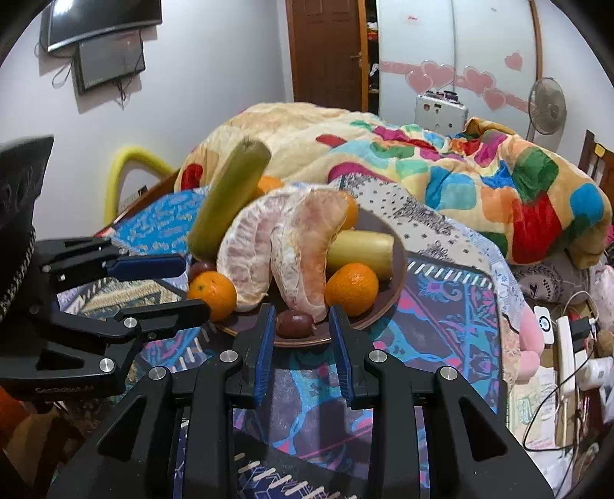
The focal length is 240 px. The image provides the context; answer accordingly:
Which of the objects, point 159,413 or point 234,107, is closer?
point 159,413

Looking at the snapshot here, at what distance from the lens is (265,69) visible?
1.864m

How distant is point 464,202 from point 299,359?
443 millimetres

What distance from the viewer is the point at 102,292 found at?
0.207 meters

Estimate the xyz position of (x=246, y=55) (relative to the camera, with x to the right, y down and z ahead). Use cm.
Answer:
(-48.8, -180.2, 153.7)

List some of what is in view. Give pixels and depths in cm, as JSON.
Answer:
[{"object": "orange", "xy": [352, 288], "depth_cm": 14.8}, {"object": "small dark red fruit", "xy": [294, 324], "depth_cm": 14.6}, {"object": "brown plate", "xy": [384, 303], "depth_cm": 15.6}]

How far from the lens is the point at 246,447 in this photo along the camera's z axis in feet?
0.343

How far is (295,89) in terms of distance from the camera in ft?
7.495

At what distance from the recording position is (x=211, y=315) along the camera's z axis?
0.466 ft

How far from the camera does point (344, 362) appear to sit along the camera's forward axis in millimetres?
78

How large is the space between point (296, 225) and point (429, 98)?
1655mm

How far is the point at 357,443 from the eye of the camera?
10.5 cm

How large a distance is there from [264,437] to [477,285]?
21.9 cm

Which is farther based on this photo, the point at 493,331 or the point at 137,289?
the point at 137,289

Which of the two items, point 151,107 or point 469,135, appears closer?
point 469,135

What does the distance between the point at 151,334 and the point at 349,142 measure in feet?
1.755

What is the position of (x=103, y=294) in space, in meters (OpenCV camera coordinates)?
(-0.230, 0.046, 0.204)

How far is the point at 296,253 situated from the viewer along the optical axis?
156 mm
